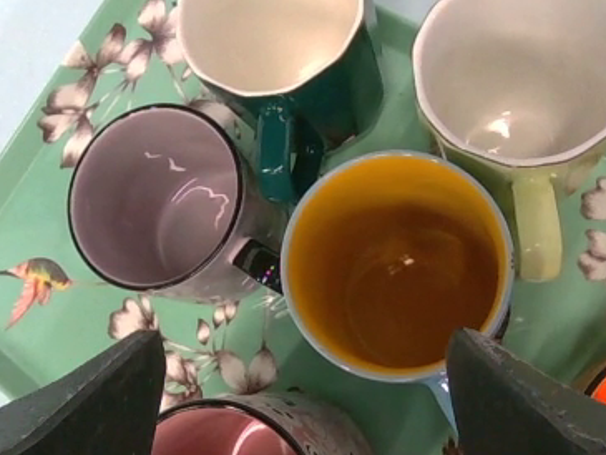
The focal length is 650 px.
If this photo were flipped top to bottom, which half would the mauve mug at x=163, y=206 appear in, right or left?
Left

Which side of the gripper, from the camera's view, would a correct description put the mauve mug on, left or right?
Left

